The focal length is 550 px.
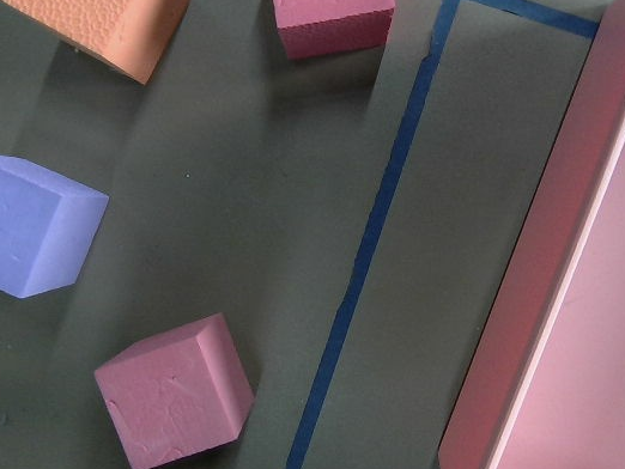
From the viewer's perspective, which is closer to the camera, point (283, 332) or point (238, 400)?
point (238, 400)

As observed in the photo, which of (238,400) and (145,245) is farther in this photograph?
(145,245)

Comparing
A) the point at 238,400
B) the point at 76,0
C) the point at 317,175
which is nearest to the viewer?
the point at 76,0

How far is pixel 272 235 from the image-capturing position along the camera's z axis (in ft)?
1.11

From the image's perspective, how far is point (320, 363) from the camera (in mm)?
342

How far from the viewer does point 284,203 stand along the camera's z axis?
13.33 inches

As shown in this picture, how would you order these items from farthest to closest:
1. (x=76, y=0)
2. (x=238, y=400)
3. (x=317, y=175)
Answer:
(x=317, y=175) > (x=238, y=400) > (x=76, y=0)

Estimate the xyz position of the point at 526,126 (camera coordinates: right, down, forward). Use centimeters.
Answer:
(12.7, -6.5, 32.8)

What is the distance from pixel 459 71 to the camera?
32.9 centimetres

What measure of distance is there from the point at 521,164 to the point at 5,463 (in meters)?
0.37

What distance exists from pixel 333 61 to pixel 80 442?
285mm

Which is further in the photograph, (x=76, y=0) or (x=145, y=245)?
(x=145, y=245)

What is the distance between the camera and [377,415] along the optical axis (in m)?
0.34

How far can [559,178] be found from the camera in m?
0.29

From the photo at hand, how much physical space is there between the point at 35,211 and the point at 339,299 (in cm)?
17.5

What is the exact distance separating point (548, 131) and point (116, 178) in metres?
0.26

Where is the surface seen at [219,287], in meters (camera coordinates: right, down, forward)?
(-0.057, 0.033, 0.343)

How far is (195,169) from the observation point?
0.34m

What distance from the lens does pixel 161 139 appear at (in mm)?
341

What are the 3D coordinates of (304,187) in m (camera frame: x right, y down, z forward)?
(-0.005, -0.029, 0.337)

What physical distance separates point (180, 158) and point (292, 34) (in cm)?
10.5

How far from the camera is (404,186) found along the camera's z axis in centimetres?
33.4

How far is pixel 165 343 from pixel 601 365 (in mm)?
256
